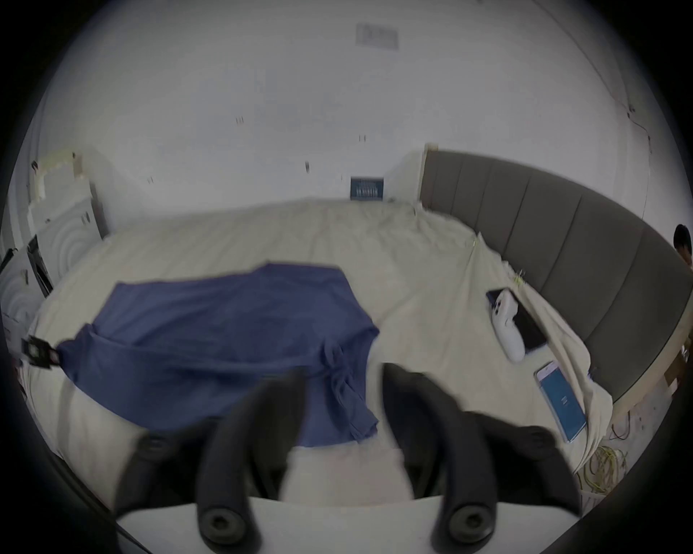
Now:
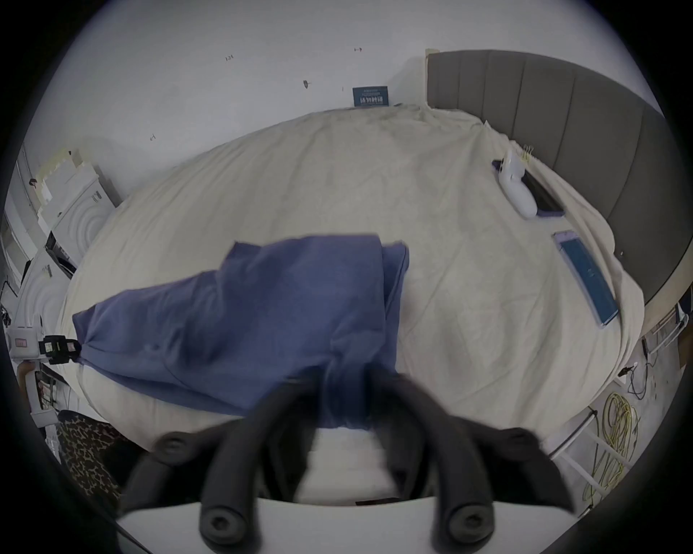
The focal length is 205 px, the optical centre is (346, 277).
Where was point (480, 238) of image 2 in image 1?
[473, 400]
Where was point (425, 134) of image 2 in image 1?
[424, 256]
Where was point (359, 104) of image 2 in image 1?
[355, 195]
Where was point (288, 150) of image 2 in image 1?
[287, 259]
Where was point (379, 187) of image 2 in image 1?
[384, 342]
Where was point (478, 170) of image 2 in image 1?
[474, 309]
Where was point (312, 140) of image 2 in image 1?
[311, 250]
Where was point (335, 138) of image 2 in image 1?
[335, 252]
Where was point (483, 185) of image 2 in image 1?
[478, 332]
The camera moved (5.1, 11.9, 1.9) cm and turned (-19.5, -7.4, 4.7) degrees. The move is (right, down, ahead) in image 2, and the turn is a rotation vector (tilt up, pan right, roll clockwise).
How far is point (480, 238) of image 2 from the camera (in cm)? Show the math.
Same point in image 1: (473, 400)
Lens distortion: too large to triangulate
Depth by eye ≈ 20.4 cm
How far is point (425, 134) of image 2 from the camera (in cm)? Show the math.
Same point in image 1: (424, 256)
Lens distortion: too large to triangulate
Depth by eye ≈ 39.0 cm
